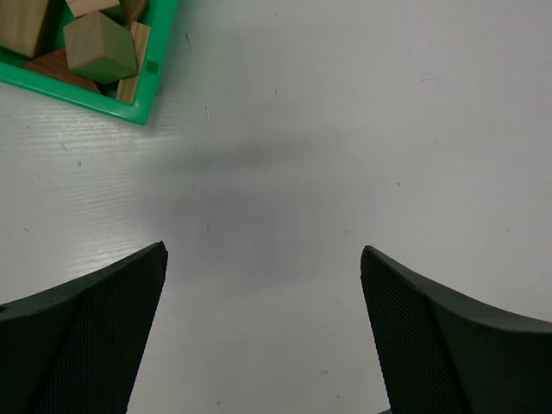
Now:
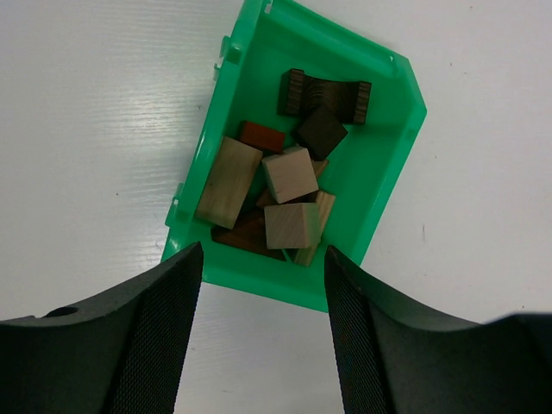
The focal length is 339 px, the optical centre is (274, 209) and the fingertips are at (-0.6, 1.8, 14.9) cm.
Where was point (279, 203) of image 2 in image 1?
[74, 16]
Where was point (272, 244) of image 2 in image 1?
[73, 61]
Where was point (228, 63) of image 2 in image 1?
out of view
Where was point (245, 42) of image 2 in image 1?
out of view
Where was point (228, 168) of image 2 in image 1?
out of view
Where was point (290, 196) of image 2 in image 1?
[84, 8]
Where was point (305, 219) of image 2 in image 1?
[101, 28]
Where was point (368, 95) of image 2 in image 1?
out of view
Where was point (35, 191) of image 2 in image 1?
out of view
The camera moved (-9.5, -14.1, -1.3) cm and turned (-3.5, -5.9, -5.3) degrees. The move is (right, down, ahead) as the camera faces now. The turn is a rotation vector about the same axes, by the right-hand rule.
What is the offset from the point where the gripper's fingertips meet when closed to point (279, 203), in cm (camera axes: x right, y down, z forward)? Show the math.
In image 1: (74, 16)
Lens distortion: small
Corrected for the turn = (74, 16) rotated by (3.5, 5.9, 5.3) degrees = (131, -18)
Shift in y = -18 − 203 = -221 px
Pixels from centre = -18 − 209 = -227 px
Depth = (focal length × move down − pixels from centre × move ahead) ÷ shift = (339 × (-14.1) − (-227) × (-1.3)) ÷ (-221) = (-4779.9 − 295.1) ÷ (-221) = -5075 ÷ (-221) = 23.0 cm
Right of the camera = (x − centre x) × depth ÷ focal length = (279 − 274) × 23.0 ÷ 339 = 0.3 cm
Down from the camera = (y − centre y) × depth ÷ focal length = (203 − 209) × 23.0 ÷ 339 = -0.4 cm
From the fingertips = (right, down, depth) − fingertips = (0.3, -0.4, 23.0) − (-0.6, 1.8, 14.9) = (0.9, -2.2, 8.1) cm
Would the fingertips close on that exact spot? no
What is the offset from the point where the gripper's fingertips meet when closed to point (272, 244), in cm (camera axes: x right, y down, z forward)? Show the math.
In image 1: (73, 61)
Lens distortion: small
Corrected for the turn = (73, 61) rotated by (3.5, 5.9, 5.3) degrees = (127, 28)
Shift in y = 28 − 244 = -216 px
Pixels from centre = 28 − 209 = -181 px
Depth = (focal length × move down − pixels from centre × move ahead) ÷ shift = (339 × (-14.1) − (-181) × (-1.3)) ÷ (-216) = (-4779.9 − 235.3) ÷ (-216) = -5015.2 ÷ (-216) = 23.2 cm
Right of the camera = (x − centre x) × depth ÷ focal length = (272 − 274) × 23.2 ÷ 339 = -0.1 cm
Down from the camera = (y − centre y) × depth ÷ focal length = (244 − 209) × 23.2 ÷ 339 = 2.4 cm
From the fingertips = (right, down, depth) − fingertips = (-0.1, 2.4, 23.2) − (-0.6, 1.8, 14.9) = (0.5, 0.6, 8.3) cm
Would the fingertips close on that exact spot? no
